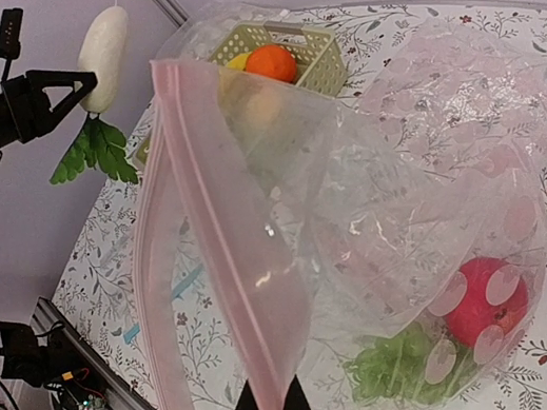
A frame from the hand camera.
Operator: Depth to the spot at (x=84, y=297), please. Answer in a sentence.
Robot: The camera sees the spot at (x=84, y=297) at a depth of 573 millimetres.
Operator: distance from camera to the spot at (x=360, y=24)? Answer in a sentence.
Robot: By my estimate, the spot at (x=360, y=24) is 525 millimetres from the camera.
Operator: Tell me how far into the scene the spot at (x=409, y=295) sits, measured from the camera. Answer in a sentence.
Robot: The spot at (x=409, y=295) sits 331 millimetres from the camera.
Operator: I want to know how far the spot at (x=393, y=82) is from the spot at (x=360, y=24). Answer in a sentence.
Robot: Between the spot at (x=393, y=82) and the spot at (x=360, y=24), the distance is 152 millimetres.
Operator: Where along the depth axis is the spot at (x=37, y=226), counting from the camera? Answer in a sentence.
Robot: By my estimate, the spot at (x=37, y=226) is 622 millimetres from the camera.
Operator: How much distance separates the camera from the spot at (x=481, y=94)? Answer in a sentence.
Robot: The distance from the camera to the spot at (x=481, y=94) is 379 millimetres.
